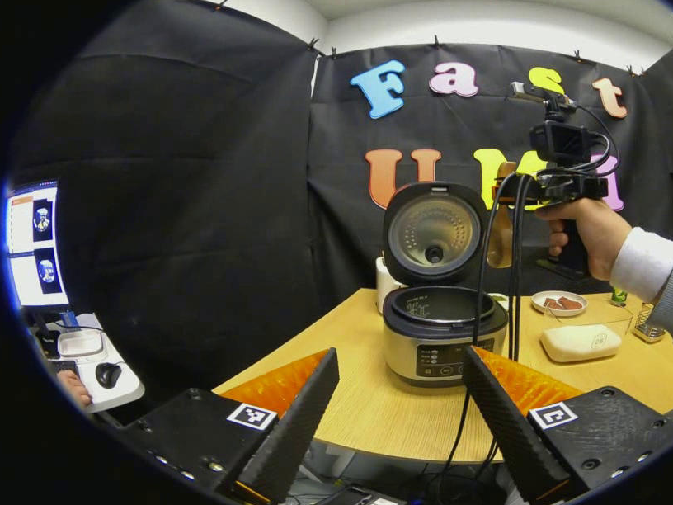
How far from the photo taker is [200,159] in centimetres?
76.4

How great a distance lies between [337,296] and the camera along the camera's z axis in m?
1.149

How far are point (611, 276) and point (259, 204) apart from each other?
101.4 centimetres

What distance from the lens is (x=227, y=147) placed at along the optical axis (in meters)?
0.826

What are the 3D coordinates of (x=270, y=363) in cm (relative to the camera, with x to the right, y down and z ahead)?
(-15.1, 25.3, 48.5)

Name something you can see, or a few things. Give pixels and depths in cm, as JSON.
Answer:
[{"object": "open rice cooker", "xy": [442, 327], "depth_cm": 35.6}]

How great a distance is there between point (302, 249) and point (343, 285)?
24.7 cm

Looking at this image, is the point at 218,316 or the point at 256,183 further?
the point at 256,183

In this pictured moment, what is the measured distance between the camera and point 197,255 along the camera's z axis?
802mm

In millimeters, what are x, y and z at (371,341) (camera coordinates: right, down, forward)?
(72, 236, 580)

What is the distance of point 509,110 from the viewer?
77.7 cm

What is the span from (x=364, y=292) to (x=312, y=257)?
0.307 metres

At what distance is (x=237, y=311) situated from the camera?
91.0cm

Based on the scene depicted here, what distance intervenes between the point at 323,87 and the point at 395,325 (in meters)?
1.244

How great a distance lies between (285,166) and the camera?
3.333 feet

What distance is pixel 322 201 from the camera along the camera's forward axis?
1.087 m

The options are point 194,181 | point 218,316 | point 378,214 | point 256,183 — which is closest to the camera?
point 194,181

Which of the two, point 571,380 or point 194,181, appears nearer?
point 571,380
